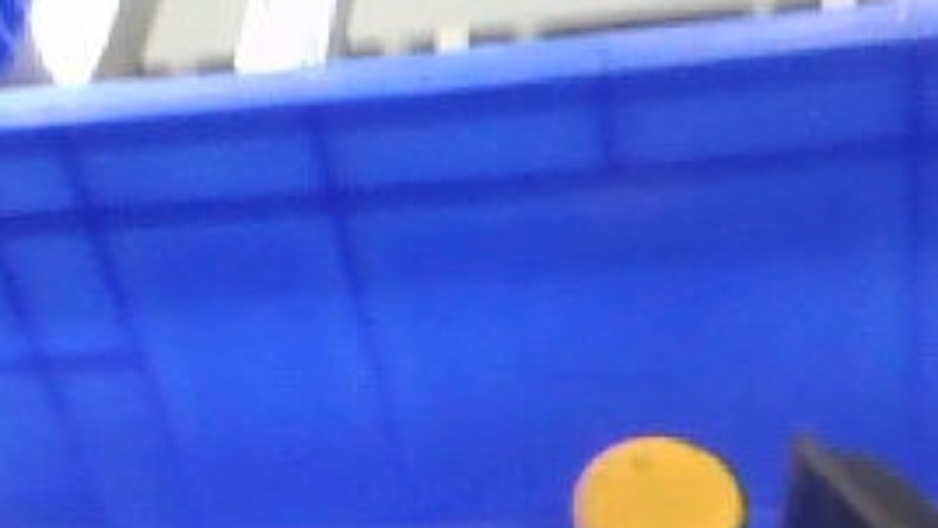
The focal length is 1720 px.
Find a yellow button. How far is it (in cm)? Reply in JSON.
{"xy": [659, 508], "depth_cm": 39.9}
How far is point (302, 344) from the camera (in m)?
0.46
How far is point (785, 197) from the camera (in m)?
0.42
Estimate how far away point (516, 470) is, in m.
0.48
